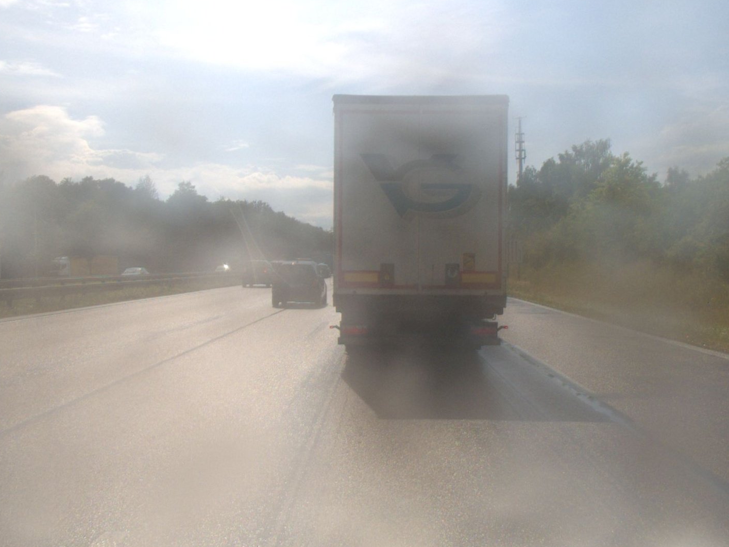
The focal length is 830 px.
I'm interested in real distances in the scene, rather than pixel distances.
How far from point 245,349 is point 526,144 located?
589 centimetres

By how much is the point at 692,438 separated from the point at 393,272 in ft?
18.3

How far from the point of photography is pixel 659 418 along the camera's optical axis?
8449 mm

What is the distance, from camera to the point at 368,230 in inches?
477

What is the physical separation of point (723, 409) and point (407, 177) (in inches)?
205

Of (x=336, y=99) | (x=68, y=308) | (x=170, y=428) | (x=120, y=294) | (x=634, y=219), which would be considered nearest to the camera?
(x=170, y=428)

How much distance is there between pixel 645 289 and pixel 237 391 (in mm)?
33332

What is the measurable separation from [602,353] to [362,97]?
233 inches

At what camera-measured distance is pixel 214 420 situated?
7.99 m

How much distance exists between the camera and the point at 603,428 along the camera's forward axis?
7.87 m

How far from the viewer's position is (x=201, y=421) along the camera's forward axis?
8.07 m

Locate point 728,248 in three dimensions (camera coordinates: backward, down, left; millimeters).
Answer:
(-33125, -935, -14491)

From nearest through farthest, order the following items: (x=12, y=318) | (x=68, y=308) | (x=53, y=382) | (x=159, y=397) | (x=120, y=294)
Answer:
(x=159, y=397) < (x=53, y=382) < (x=12, y=318) < (x=68, y=308) < (x=120, y=294)

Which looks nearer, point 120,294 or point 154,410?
point 154,410

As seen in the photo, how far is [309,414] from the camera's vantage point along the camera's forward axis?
27.9 ft

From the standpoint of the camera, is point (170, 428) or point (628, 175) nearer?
point (170, 428)

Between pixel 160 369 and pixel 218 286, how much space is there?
127 feet

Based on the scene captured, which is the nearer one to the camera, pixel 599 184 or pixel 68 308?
pixel 68 308

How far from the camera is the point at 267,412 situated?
28.0ft

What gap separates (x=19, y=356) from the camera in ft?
42.3

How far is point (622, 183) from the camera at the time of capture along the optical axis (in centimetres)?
5954

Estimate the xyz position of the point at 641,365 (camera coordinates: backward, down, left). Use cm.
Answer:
(-1255, 132, -417)

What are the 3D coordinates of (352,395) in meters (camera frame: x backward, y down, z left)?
(-9.55, 1.32, 0.14)
